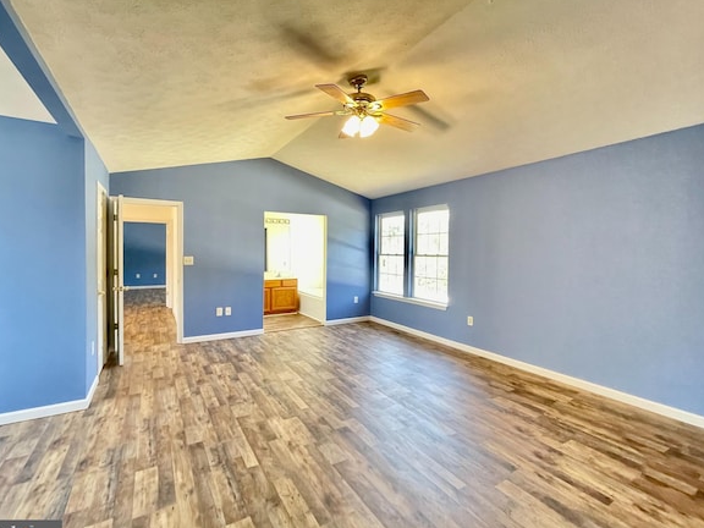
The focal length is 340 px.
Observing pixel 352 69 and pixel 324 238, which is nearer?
pixel 352 69

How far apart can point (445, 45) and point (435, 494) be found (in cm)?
285

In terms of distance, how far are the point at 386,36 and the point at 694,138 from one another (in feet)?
8.83

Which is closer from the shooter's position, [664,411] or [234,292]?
[664,411]

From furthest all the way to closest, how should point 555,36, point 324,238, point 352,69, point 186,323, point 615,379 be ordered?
point 324,238 → point 186,323 → point 615,379 → point 352,69 → point 555,36

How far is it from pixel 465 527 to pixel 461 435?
89cm

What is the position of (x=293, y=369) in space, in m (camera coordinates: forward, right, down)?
(4.03, -0.67, 1.23)

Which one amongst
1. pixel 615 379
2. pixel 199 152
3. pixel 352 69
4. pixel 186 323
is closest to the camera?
pixel 352 69

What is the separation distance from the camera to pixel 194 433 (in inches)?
105

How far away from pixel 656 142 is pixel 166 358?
225 inches

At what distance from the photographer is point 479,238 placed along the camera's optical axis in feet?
14.9

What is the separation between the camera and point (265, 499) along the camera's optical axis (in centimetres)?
196

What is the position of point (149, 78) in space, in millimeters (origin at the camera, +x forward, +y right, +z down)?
(2217, -1306, -1198)

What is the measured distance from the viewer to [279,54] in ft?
7.10

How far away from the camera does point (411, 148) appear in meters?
4.21

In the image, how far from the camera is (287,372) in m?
3.95

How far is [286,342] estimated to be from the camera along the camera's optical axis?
16.9ft

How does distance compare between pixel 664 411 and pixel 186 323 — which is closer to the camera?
pixel 664 411

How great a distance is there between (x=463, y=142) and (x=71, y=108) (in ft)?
11.5

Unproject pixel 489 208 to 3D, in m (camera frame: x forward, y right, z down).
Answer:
(4.41, 1.79, -0.72)

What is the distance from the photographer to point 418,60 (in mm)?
2505

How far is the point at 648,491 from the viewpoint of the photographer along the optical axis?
2007mm

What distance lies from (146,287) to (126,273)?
72 centimetres
